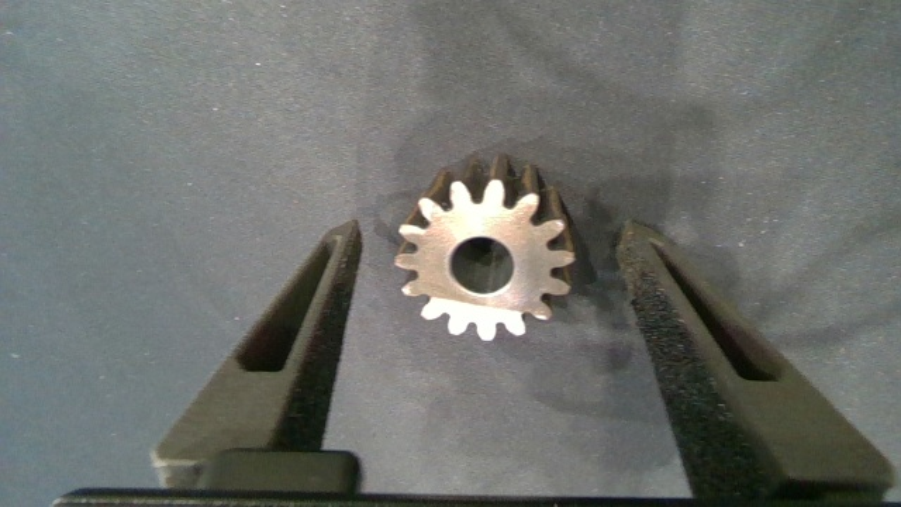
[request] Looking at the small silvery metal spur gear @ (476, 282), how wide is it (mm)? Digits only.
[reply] 37
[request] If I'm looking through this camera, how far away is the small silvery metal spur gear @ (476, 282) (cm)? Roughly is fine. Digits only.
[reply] 11
